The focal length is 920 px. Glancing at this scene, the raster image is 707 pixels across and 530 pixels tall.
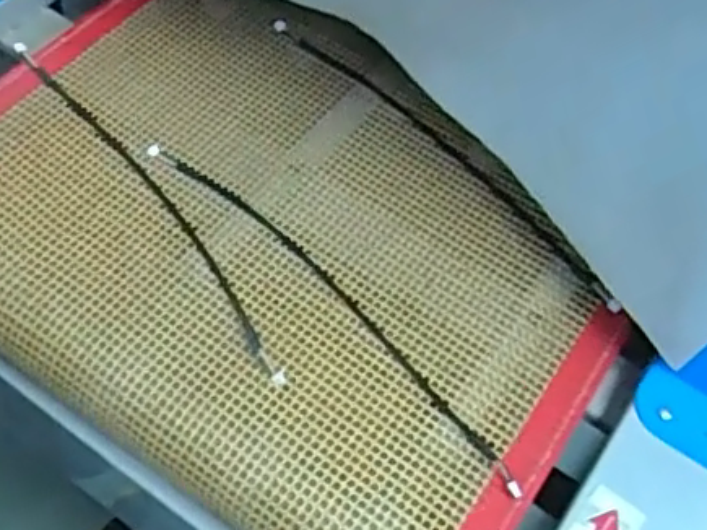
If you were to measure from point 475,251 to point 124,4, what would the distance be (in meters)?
0.285

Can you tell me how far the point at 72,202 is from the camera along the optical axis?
0.518 metres

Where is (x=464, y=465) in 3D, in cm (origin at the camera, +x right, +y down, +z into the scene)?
(5.4, 9.8, 45.1)

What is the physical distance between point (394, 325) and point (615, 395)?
122 millimetres

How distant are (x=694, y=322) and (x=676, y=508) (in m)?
0.088

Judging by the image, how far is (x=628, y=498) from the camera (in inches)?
17.24

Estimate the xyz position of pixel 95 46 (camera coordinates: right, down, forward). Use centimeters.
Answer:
(-16.6, -14.0, 58.2)

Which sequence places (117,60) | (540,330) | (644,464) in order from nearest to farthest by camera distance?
(644,464) < (540,330) < (117,60)

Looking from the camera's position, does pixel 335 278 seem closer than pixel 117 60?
Yes

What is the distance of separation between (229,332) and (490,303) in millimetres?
144

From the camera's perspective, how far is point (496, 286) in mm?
516

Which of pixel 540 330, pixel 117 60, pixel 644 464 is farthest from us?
pixel 117 60

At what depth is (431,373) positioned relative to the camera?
48.1 cm

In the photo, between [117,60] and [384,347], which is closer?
[384,347]

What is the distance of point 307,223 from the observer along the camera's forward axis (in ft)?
1.730

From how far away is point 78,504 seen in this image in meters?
0.961

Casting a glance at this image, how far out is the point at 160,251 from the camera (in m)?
0.503

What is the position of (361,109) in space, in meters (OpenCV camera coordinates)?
(0.005, -0.097, 0.575)

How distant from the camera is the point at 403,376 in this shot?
474mm

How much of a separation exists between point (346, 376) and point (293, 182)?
0.131 metres

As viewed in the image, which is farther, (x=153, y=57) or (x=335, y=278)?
(x=153, y=57)

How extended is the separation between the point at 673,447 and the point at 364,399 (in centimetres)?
15.3

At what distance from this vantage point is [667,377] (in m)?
0.471
